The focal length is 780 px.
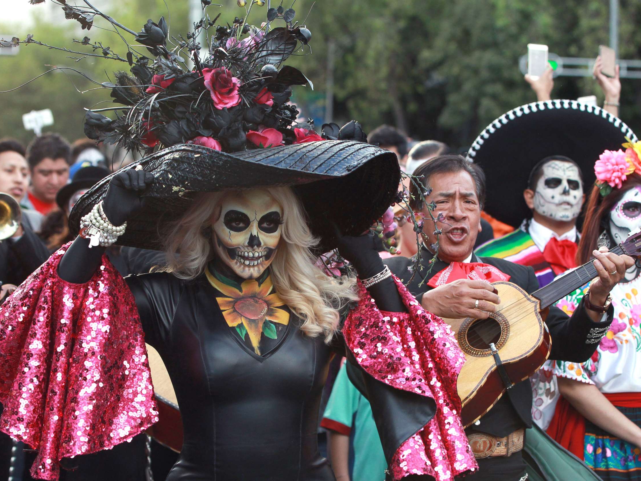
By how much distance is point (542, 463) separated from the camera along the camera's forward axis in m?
3.61

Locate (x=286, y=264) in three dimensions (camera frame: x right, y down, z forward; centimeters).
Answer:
(-13, 9, 298)

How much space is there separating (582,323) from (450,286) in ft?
2.32

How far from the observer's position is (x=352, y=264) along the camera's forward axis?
2.95 m

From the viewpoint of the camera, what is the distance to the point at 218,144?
2686mm

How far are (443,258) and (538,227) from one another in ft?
4.33

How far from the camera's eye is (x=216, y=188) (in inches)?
97.8

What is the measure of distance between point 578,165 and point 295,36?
2619 millimetres

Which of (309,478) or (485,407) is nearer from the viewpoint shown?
(309,478)

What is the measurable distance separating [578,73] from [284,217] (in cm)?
2050

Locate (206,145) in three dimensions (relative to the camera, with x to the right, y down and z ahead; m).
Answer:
(-0.38, -0.32, 2.64)

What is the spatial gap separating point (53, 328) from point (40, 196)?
5.00m

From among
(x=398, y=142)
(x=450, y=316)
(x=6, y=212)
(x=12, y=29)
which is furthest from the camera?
(x=12, y=29)

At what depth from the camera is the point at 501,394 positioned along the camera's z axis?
3385mm

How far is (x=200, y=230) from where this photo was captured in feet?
9.46

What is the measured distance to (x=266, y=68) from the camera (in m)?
2.75

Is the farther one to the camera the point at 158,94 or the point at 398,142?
the point at 398,142

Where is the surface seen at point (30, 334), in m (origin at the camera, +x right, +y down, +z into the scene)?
(-0.93, 0.30, 2.50)

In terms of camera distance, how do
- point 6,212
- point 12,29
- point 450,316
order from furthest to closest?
1. point 12,29
2. point 6,212
3. point 450,316

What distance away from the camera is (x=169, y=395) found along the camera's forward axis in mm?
3751

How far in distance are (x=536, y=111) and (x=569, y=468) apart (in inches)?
79.9

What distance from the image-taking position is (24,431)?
2.47 m
